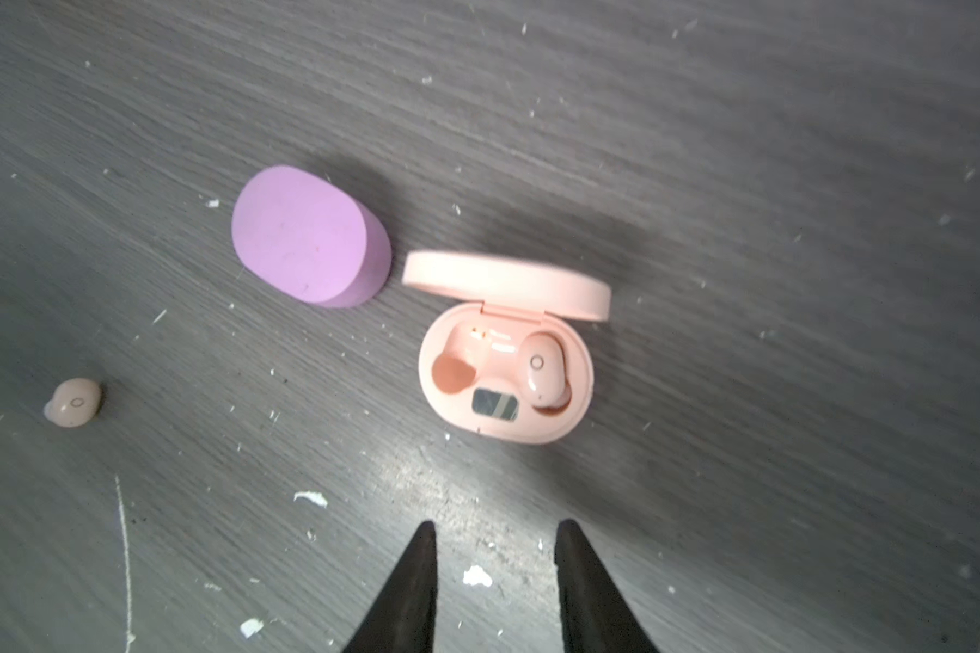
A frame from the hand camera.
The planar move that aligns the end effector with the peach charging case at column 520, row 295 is 1 centimetre to the right and 6 centimetres up.
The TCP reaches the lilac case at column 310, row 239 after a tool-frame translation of 6 centimetres left, 6 centimetres up and 7 centimetres forward.
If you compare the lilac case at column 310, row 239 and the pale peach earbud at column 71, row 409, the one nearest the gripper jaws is the lilac case.
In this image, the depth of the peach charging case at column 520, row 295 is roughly 9 centimetres.
